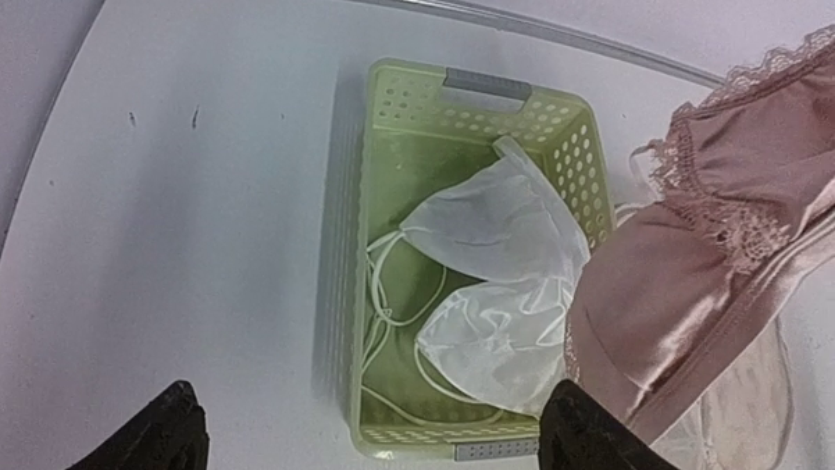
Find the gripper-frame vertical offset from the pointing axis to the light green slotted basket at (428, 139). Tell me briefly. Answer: You'd move 7.9 cm down.
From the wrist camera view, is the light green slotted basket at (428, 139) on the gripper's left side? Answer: no
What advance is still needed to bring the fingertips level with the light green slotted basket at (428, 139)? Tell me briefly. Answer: The light green slotted basket at (428, 139) is 35.1 cm ahead.
